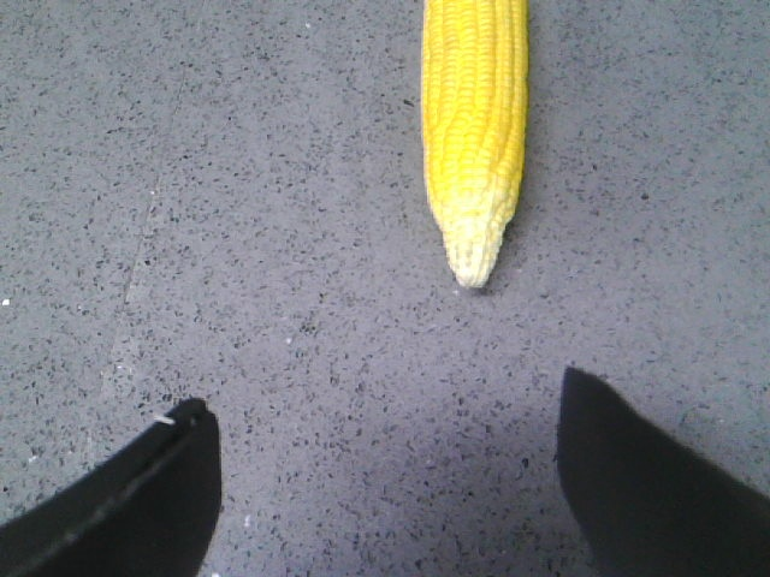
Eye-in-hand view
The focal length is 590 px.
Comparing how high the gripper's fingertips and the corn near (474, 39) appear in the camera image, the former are lower.
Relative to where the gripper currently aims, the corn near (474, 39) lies 3.8 centimetres right and 7.6 centimetres up.
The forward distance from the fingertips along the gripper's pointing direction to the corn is 19.5 centimetres.
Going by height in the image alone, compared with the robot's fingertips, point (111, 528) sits lower.
